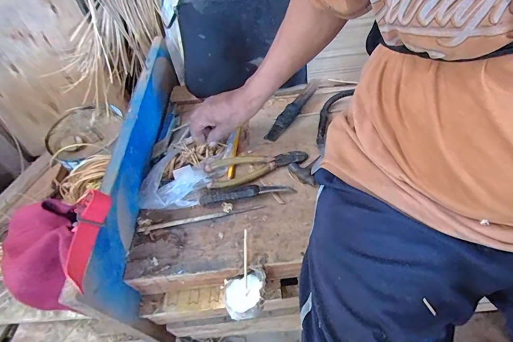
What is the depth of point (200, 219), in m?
0.446
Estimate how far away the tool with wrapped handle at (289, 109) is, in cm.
59.3
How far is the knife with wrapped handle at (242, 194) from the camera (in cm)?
46.7
